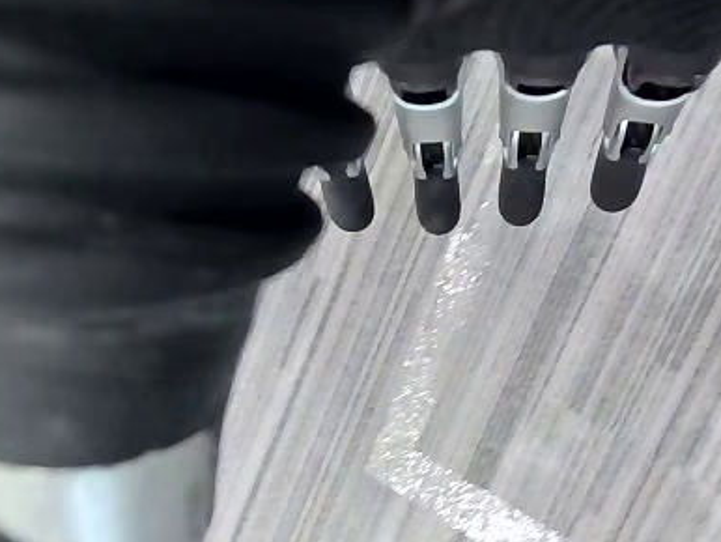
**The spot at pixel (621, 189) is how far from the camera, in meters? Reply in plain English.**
Depth: 0.152 m.

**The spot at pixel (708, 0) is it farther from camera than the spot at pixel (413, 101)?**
No.

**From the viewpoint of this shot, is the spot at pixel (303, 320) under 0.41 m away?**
No.

